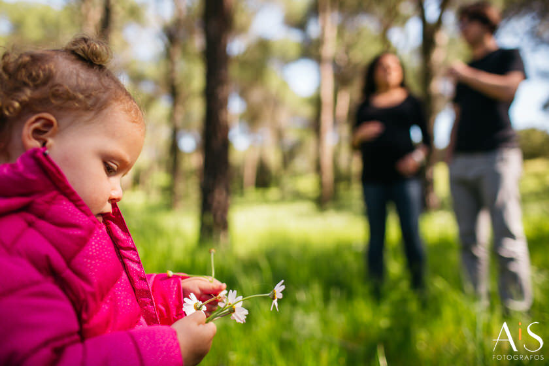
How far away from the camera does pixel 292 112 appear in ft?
96.6

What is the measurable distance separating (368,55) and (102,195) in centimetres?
1659

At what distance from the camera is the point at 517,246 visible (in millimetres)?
2465

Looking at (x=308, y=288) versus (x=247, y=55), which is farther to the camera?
(x=247, y=55)

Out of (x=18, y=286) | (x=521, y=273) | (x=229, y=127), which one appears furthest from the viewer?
(x=229, y=127)

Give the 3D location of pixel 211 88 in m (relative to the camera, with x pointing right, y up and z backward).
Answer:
(-0.79, 1.18, -4.34)

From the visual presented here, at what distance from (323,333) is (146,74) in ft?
59.8

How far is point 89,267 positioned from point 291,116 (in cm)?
3116

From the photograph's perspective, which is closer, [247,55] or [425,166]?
[425,166]

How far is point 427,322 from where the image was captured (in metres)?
2.30

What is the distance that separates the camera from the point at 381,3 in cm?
1162

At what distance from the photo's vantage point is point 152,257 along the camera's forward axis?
2877 mm

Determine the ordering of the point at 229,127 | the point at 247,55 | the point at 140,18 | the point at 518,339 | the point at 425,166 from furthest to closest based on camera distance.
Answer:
1. the point at 247,55
2. the point at 140,18
3. the point at 425,166
4. the point at 229,127
5. the point at 518,339

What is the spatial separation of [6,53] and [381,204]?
2679mm

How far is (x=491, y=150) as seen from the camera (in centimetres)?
255

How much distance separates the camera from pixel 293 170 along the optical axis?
34.0 meters

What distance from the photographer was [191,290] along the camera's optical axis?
0.93m

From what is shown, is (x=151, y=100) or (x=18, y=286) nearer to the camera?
(x=18, y=286)

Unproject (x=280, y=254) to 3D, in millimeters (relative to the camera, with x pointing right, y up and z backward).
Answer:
(60, -771, -3740)

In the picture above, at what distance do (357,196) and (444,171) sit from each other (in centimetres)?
1218

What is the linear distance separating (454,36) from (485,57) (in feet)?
53.8

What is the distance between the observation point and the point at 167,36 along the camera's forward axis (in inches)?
422

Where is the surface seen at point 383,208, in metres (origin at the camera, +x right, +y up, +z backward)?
(0.94, -0.22, -2.96)
